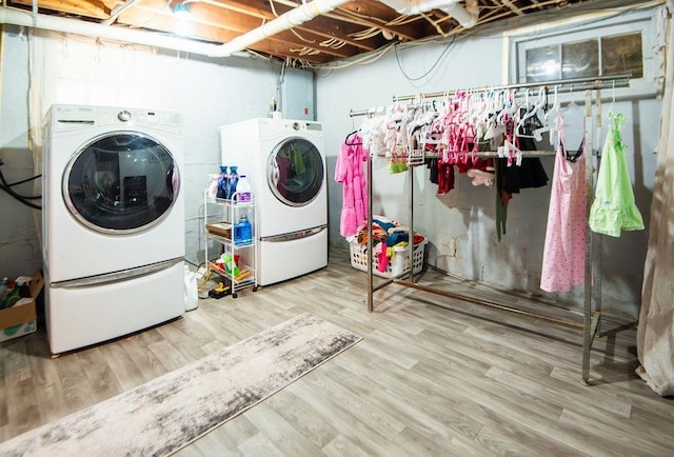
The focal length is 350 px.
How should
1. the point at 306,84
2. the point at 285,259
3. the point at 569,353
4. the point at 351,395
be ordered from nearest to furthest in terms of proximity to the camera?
1. the point at 351,395
2. the point at 569,353
3. the point at 285,259
4. the point at 306,84

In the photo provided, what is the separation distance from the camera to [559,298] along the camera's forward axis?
9.41 feet

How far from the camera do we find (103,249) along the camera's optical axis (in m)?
2.21

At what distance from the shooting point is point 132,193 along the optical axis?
7.65 feet

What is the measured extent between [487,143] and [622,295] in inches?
62.3

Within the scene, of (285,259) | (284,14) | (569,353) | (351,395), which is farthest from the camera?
(285,259)

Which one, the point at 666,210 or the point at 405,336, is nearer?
the point at 666,210

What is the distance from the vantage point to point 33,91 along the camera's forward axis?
8.88ft

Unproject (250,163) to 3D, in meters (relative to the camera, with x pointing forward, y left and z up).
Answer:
(3.24, 0.79, 0.59)

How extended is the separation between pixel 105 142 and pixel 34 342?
1.41 meters

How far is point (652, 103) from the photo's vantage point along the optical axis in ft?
7.71

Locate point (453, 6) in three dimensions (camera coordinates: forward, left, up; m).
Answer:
(2.54, -0.83, 1.59)

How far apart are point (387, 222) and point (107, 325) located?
2.57 metres

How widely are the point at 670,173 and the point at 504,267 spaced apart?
1534mm

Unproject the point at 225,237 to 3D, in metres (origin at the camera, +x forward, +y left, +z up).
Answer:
(3.14, 0.98, -0.08)

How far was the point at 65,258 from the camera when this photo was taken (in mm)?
2094

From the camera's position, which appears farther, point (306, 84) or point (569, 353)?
point (306, 84)

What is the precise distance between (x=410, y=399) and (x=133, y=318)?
1.85 metres

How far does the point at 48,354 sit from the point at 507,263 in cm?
346

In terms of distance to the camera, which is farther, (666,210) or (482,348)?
(482,348)

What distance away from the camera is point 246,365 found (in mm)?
2057

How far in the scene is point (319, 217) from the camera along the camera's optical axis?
364 cm

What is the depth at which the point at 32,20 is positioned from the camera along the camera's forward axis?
8.29ft
